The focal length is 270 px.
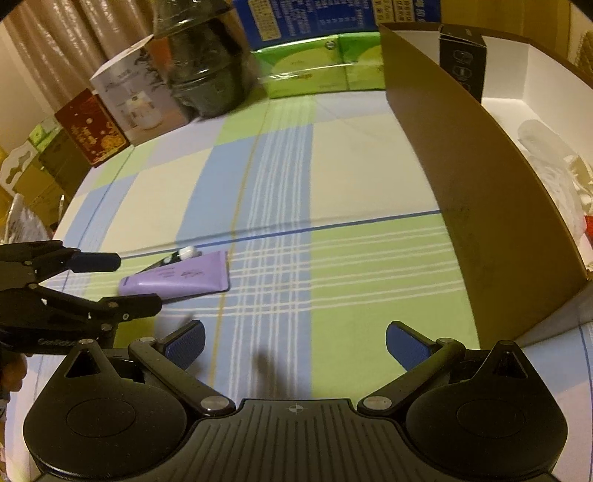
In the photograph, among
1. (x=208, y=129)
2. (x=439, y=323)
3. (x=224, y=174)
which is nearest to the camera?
(x=439, y=323)

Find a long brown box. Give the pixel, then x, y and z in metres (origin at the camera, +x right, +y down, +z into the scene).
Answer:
(482, 185), at (0.104, -0.039, 0.125)

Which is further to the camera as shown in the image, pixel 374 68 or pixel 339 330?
pixel 374 68

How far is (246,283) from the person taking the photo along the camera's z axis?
225mm

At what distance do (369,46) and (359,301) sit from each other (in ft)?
1.11

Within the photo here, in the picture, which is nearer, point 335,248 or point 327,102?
point 335,248

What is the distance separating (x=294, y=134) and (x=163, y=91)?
0.823 feet

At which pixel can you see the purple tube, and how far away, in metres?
[185,278], 0.229 metres

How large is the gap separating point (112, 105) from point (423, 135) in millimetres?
490

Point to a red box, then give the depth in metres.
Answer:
(93, 130), 0.391 metres

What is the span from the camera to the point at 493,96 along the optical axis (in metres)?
0.28

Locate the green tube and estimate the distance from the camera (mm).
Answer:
[167, 261], 249 mm

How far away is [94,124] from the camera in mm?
383

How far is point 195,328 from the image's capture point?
4.32 inches

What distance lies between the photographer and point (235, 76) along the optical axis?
0.37 metres

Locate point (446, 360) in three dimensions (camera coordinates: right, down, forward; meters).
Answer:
(0.047, 0.032, 0.073)

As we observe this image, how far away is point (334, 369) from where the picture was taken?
171 millimetres

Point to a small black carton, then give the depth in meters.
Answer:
(461, 67), 0.178 meters

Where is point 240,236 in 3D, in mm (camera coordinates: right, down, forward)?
(-50, -18, 254)

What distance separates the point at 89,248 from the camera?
318mm

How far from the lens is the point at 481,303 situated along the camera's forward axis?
0.15 m

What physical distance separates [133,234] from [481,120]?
35.7 cm
